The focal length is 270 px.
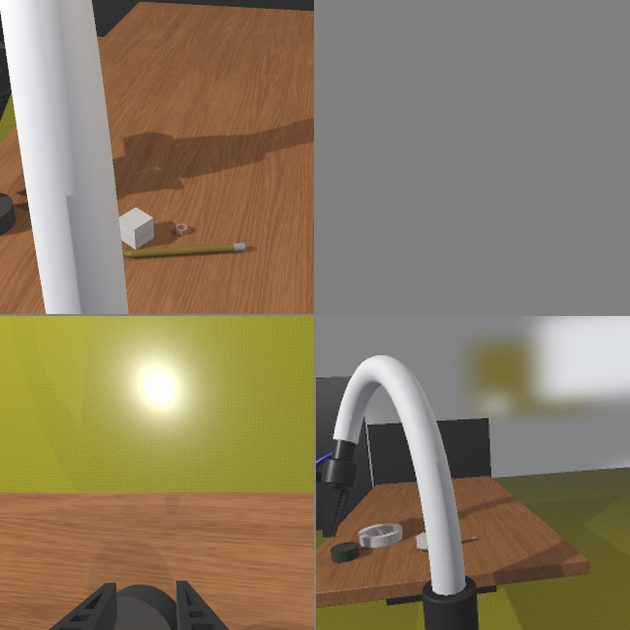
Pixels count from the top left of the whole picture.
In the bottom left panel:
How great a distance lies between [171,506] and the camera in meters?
0.170

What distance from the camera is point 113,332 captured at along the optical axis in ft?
3.328

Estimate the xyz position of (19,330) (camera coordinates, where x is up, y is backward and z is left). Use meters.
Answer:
(0.597, -1.163, 0.576)

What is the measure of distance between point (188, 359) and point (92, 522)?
0.846 meters

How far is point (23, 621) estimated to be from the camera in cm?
19.3

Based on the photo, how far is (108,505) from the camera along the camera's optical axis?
184mm

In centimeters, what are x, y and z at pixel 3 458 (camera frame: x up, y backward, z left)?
(5.9, -110.3, 61.0)

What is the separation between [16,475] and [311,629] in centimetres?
112.5

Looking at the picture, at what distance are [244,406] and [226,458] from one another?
0.572ft

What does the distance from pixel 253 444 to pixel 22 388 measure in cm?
92.9

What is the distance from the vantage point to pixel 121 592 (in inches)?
6.19

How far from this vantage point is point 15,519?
207 millimetres

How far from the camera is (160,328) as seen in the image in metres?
0.953

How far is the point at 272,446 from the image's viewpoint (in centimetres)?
78.4
